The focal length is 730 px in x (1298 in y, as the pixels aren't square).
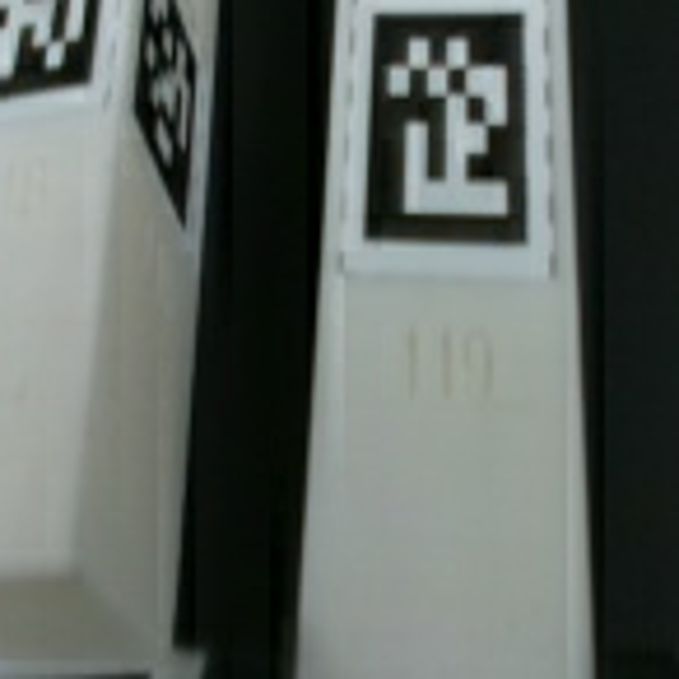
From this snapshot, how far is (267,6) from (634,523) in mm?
87

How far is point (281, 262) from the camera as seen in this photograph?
13.0 centimetres

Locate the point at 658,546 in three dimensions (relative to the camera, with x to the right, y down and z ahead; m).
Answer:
(0.046, 0.017, 0.104)

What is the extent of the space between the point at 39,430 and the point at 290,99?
6.1cm

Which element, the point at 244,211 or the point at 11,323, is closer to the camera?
the point at 11,323

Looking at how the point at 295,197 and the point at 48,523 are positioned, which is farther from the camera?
the point at 295,197

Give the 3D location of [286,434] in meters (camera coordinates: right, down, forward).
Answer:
(-0.009, 0.009, 0.121)

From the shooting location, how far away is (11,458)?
9.4 cm

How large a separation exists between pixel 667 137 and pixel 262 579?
7.8 centimetres

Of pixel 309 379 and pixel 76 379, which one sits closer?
pixel 76 379

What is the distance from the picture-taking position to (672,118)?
0.12 m

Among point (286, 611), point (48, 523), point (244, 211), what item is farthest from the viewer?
point (244, 211)

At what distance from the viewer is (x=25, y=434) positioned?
95 mm

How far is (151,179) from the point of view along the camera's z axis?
0.12 metres

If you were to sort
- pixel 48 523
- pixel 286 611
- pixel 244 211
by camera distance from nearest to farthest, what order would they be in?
pixel 48 523 → pixel 286 611 → pixel 244 211

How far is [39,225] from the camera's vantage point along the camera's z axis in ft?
0.34

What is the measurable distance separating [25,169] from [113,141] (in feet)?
0.04

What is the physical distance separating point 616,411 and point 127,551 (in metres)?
0.07

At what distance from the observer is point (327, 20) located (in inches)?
5.57

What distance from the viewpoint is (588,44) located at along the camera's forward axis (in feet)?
0.42

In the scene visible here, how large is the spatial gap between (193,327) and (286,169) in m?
0.02

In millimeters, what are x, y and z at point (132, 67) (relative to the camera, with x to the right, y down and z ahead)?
(-30, -23, 110)

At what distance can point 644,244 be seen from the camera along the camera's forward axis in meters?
0.12
